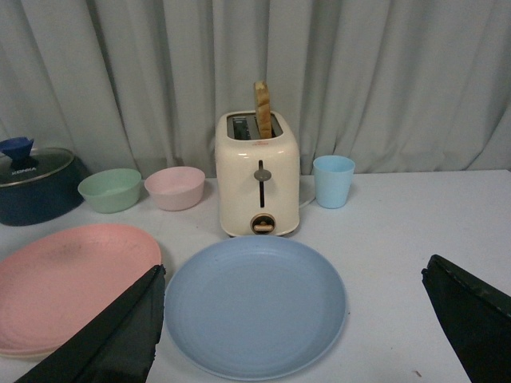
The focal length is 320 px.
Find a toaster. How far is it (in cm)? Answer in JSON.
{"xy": [258, 169], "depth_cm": 45.8}
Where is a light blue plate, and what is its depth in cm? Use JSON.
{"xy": [256, 303], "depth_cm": 41.4}
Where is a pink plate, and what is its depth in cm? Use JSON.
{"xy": [59, 281], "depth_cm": 45.9}
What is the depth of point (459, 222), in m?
0.569
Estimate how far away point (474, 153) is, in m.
0.712
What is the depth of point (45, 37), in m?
0.544
